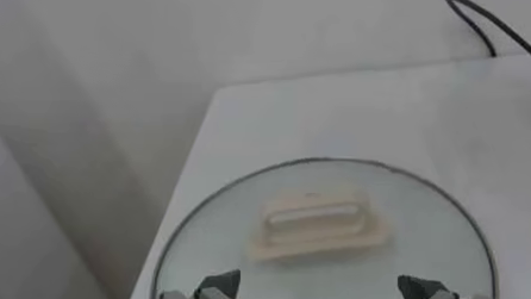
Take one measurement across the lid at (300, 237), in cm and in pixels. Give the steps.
Actual size ~ 28.1 cm
Edge pixels: (172, 237), (482, 237)
Apparent size = 482 - 172 = 310 px
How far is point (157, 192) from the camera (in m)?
0.753
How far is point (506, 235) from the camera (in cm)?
33.8
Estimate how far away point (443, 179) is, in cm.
40.6
